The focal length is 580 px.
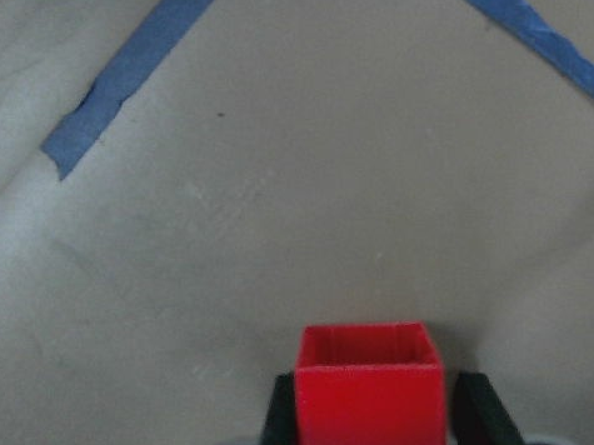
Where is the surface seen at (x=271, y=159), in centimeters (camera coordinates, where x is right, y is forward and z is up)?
(-0.6, 14.9, 1.6)

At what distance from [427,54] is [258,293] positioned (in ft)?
0.25

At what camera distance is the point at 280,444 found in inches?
4.86

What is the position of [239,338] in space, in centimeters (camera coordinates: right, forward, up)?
(-1.5, 15.5, -3.0)

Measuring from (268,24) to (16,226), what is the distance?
84 mm

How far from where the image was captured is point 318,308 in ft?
0.50

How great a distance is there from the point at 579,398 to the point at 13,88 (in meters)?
0.17

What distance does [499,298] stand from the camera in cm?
14.8

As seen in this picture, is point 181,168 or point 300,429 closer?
point 300,429

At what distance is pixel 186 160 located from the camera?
0.15 metres

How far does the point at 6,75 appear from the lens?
0.15 meters

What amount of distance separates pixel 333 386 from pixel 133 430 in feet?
0.22

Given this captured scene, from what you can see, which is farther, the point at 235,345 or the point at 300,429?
the point at 235,345

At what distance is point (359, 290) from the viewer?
151 mm

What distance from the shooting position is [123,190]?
15.3 cm

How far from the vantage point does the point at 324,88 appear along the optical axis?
0.476ft

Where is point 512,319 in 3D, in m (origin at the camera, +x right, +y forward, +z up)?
(0.056, 0.148, -0.025)

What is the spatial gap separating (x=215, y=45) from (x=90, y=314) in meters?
0.08

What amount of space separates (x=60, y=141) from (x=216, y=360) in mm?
70

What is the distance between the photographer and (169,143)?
0.494 ft

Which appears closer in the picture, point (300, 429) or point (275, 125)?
point (300, 429)
